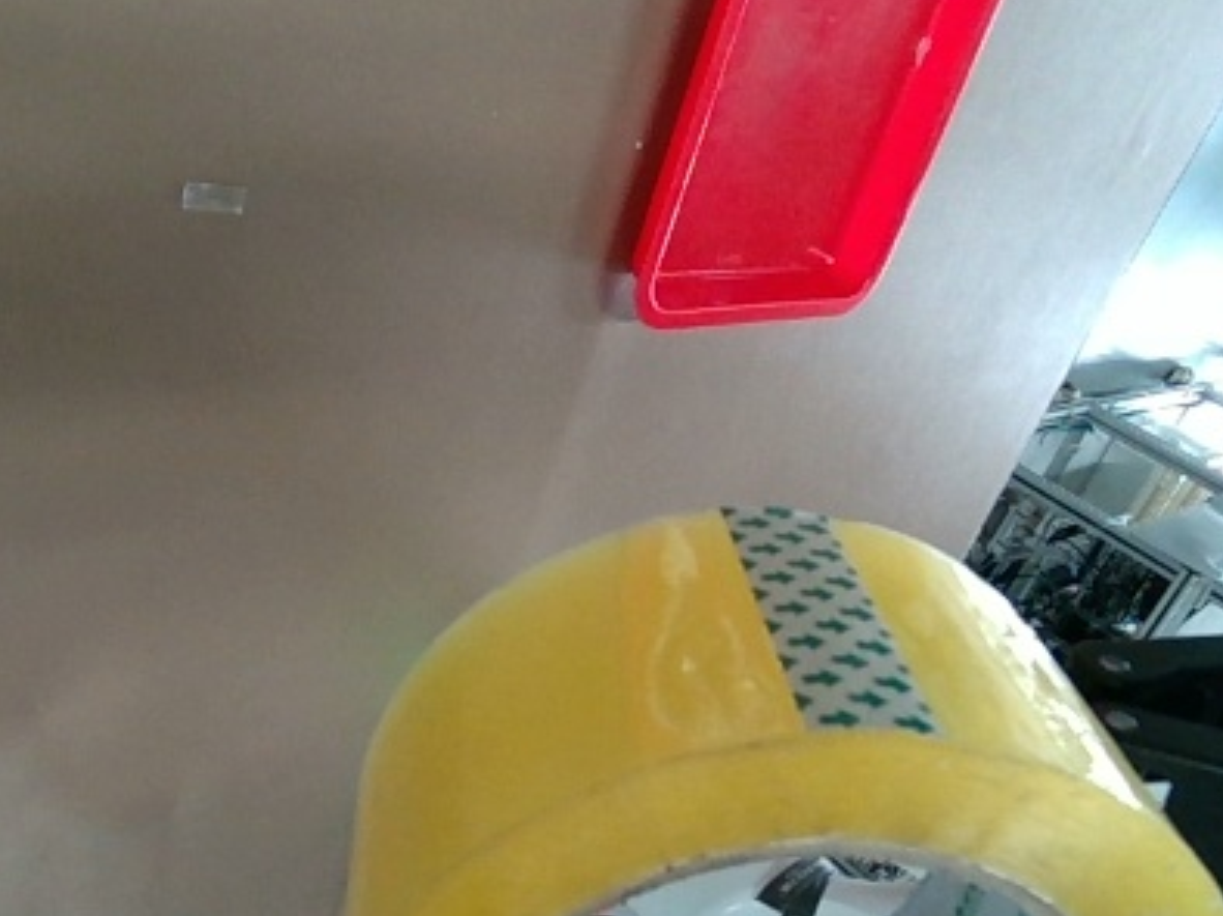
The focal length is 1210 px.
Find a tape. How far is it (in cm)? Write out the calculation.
Location: (771, 684)
Edges: (349, 889), (1215, 889)
Size in the image = 1215 - 349 = 866 px
Physical size ≈ 9.8 cm
Depth = focal length · physical size / size in the image = 1210 · 9.8 / 866 = 13.7 cm
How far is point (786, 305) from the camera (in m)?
0.87
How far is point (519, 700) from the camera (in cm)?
14.1
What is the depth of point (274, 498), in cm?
68.9
